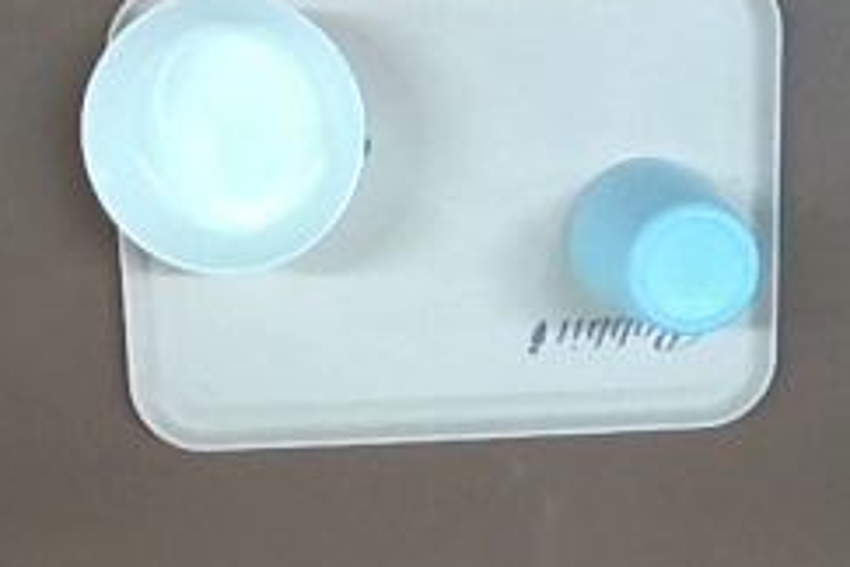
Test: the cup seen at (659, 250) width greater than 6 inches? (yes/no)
No
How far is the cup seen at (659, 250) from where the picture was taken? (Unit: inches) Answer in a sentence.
Along the camera's viewing axis, the cup seen at (659, 250) is 21.6 inches out.
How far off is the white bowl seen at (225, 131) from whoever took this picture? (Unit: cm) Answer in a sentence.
The range from the camera to the white bowl seen at (225, 131) is 60.3 centimetres.
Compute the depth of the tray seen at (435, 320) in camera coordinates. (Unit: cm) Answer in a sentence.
The z-distance from the camera to the tray seen at (435, 320) is 64.2 centimetres.
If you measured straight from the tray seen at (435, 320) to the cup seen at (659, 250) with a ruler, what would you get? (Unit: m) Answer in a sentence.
The actual distance between the tray seen at (435, 320) and the cup seen at (659, 250) is close to 0.129 metres.
